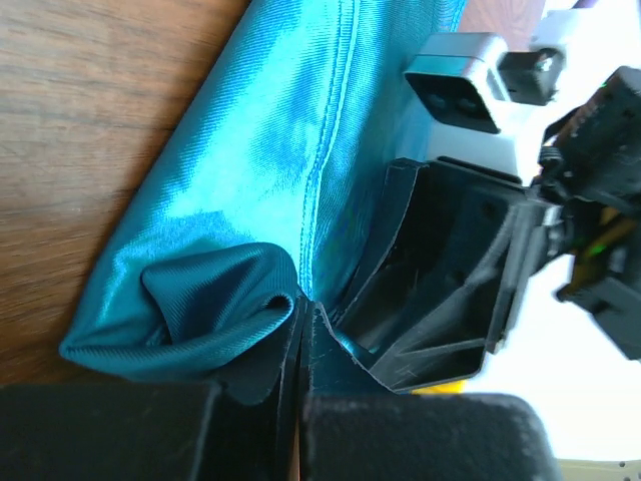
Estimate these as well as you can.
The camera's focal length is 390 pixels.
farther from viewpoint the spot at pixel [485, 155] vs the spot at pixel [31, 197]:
the spot at pixel [485, 155]
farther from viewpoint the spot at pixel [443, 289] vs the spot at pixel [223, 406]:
the spot at pixel [443, 289]
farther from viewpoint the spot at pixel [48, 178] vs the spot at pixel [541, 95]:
the spot at pixel [541, 95]
